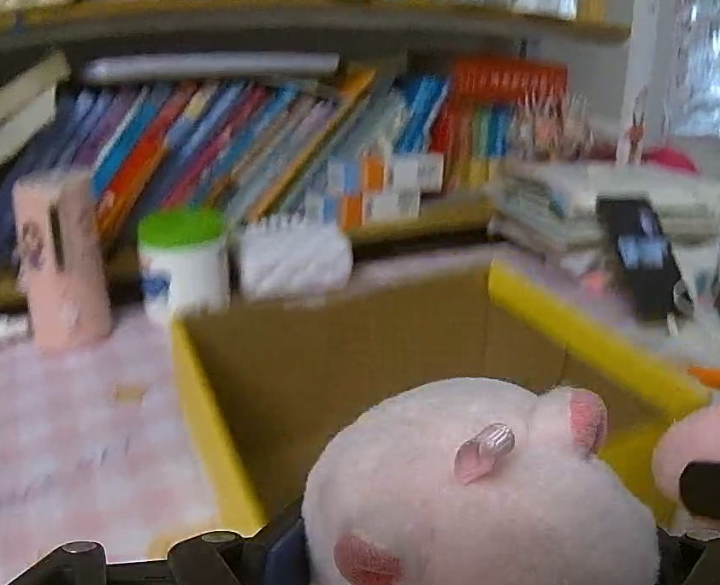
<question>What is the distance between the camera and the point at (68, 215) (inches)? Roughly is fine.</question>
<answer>Roughly 21 in.</answer>
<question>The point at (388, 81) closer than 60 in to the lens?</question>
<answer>Yes.</answer>
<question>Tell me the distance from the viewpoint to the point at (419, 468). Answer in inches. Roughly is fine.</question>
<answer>Roughly 4 in.</answer>
